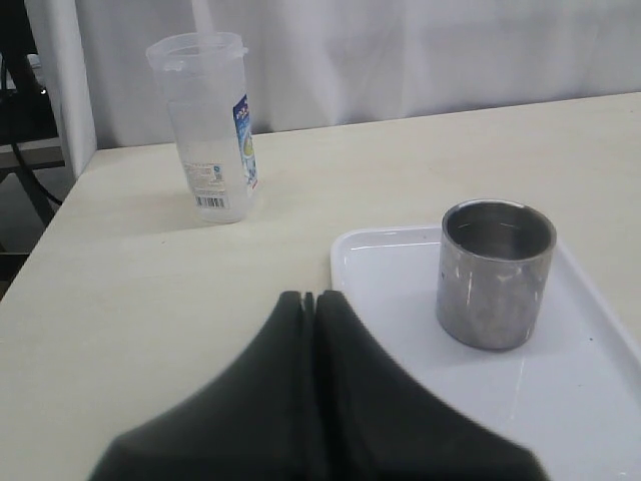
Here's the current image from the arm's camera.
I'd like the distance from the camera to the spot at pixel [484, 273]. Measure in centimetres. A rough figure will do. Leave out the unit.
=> 31
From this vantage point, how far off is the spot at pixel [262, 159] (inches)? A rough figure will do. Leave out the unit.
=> 24
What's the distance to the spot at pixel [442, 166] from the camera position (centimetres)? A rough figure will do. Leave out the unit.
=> 57
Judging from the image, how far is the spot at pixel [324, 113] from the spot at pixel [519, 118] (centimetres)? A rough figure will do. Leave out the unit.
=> 26
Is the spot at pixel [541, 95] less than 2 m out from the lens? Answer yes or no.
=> Yes.
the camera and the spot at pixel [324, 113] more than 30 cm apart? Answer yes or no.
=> Yes.
